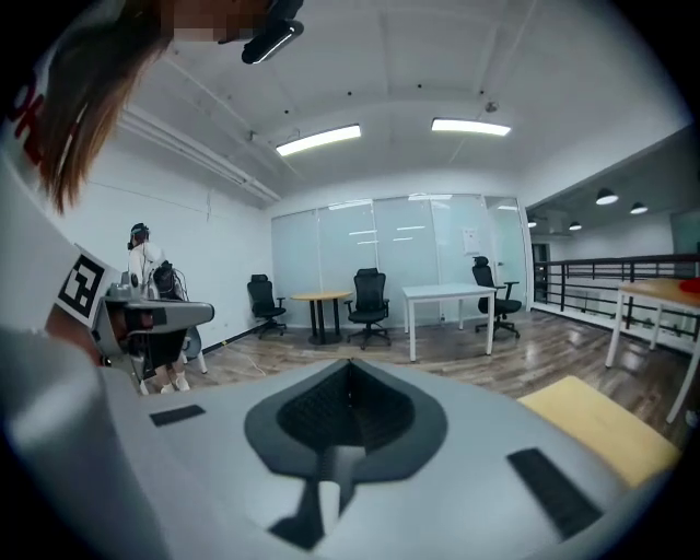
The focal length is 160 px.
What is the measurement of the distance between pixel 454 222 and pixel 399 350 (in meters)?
2.316

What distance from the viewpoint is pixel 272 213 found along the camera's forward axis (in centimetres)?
327.3

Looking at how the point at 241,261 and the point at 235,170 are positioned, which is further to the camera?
the point at 241,261

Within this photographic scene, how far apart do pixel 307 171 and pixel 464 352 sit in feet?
13.471

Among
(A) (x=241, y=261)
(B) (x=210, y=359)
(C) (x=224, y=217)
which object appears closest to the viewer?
(B) (x=210, y=359)

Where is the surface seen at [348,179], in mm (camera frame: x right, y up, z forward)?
(-56, 1905, 2916)

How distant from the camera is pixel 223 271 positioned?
2.312 metres

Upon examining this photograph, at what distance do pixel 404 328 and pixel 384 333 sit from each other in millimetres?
385

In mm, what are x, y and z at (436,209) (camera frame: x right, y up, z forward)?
(1508, 1217, 2600)

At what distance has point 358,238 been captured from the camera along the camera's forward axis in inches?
113.93

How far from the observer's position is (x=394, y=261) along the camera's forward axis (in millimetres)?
2772

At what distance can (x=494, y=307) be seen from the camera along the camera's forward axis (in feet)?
5.855

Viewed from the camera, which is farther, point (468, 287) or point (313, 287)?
point (313, 287)

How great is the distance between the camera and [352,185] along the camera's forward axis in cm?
290.2

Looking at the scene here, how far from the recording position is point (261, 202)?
10.505ft

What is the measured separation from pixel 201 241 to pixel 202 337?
4.611 ft

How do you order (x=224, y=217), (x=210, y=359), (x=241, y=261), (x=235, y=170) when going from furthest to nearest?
(x=241, y=261)
(x=224, y=217)
(x=235, y=170)
(x=210, y=359)

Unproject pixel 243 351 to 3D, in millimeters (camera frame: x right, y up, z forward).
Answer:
(-1541, -1046, 2006)

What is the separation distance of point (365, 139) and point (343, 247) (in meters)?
2.096

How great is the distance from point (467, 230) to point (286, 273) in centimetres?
352.8

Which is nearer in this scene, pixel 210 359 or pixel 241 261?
pixel 210 359

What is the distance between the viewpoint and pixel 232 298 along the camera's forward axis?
2.448m

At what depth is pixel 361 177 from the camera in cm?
286.5
